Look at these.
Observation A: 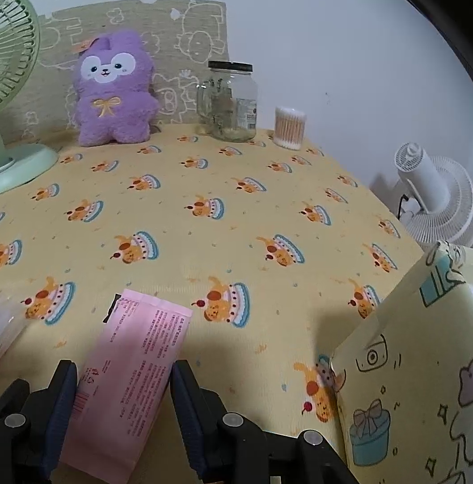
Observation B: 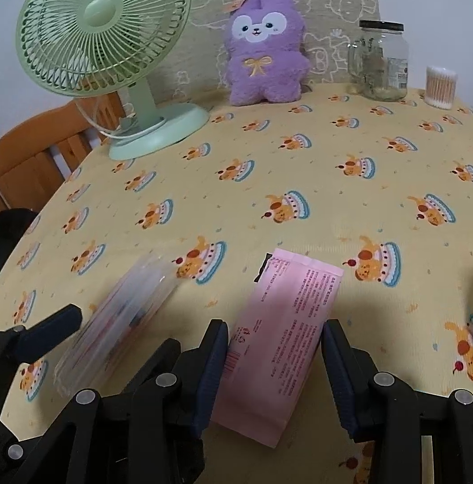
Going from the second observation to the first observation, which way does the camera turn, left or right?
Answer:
Right.
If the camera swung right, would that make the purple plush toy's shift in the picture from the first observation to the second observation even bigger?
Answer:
No.
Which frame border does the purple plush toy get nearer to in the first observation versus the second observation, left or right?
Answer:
Left.
